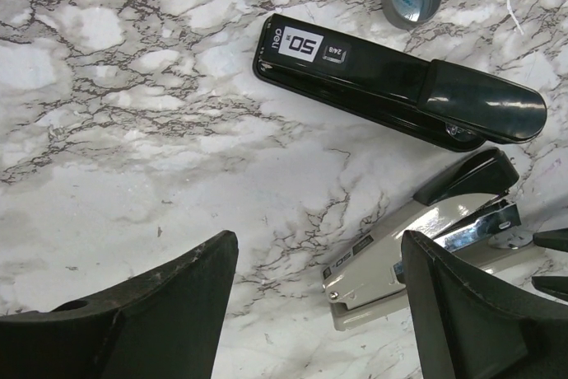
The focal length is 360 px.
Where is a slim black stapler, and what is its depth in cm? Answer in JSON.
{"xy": [435, 99], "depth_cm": 16.9}
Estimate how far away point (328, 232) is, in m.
0.239
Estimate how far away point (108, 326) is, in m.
0.062
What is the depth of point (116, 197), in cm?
20.9
